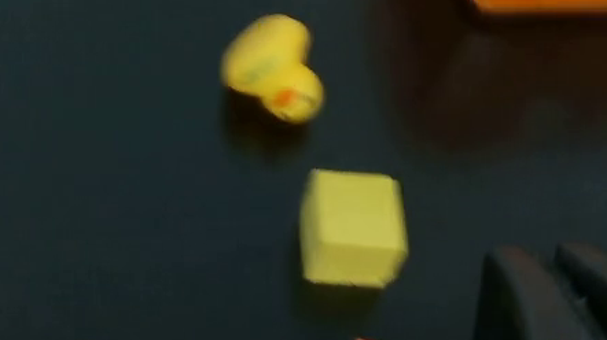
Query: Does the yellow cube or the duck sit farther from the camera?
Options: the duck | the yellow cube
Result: the duck
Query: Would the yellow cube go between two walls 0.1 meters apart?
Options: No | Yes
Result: Yes
